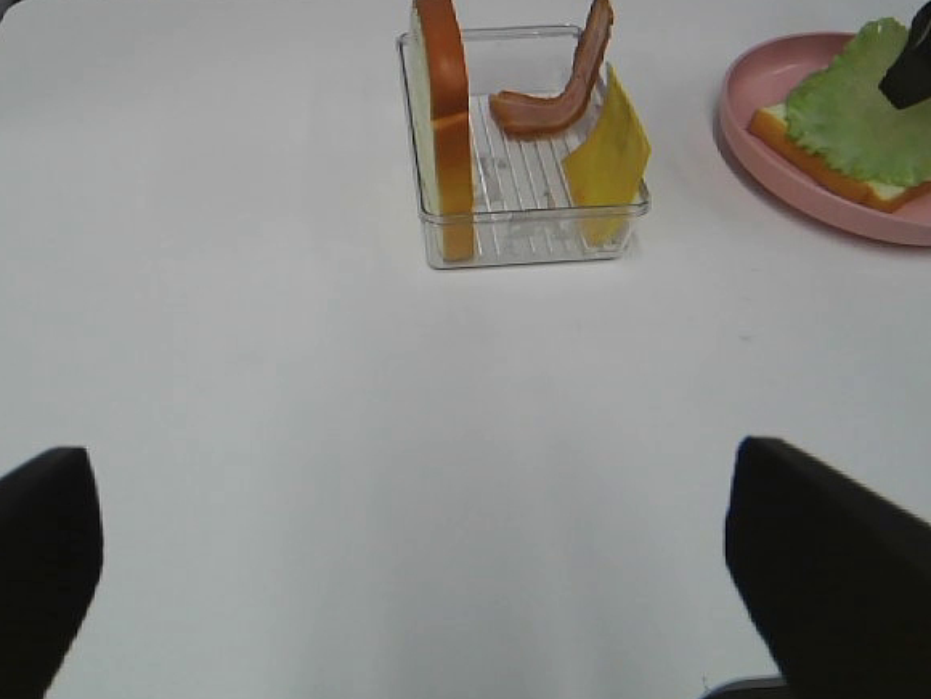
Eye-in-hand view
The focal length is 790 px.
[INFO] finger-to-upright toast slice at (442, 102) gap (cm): 32.0
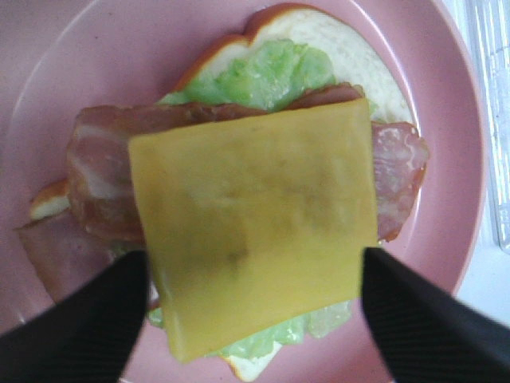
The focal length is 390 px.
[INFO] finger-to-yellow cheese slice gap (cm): 1.5
